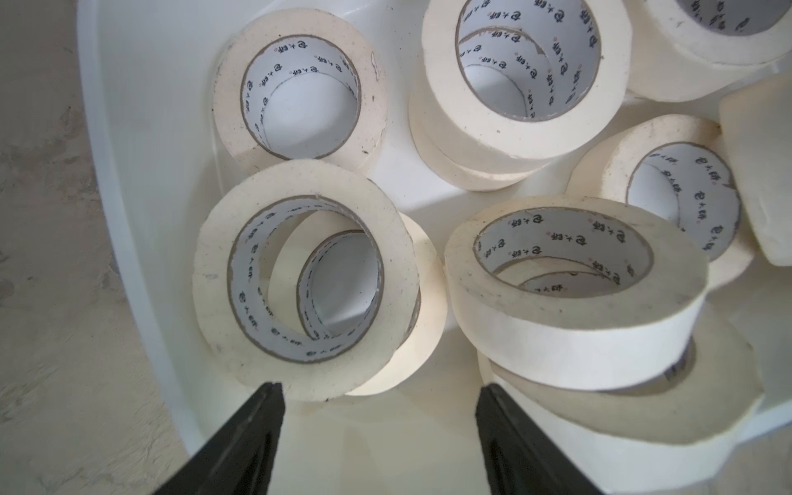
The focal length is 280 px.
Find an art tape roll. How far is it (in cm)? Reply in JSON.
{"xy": [320, 368], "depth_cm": 13.7}
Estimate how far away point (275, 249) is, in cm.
18.1
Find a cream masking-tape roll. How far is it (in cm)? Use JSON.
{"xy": [658, 167], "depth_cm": 21.8}
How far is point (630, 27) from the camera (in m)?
0.15
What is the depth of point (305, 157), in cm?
21.3
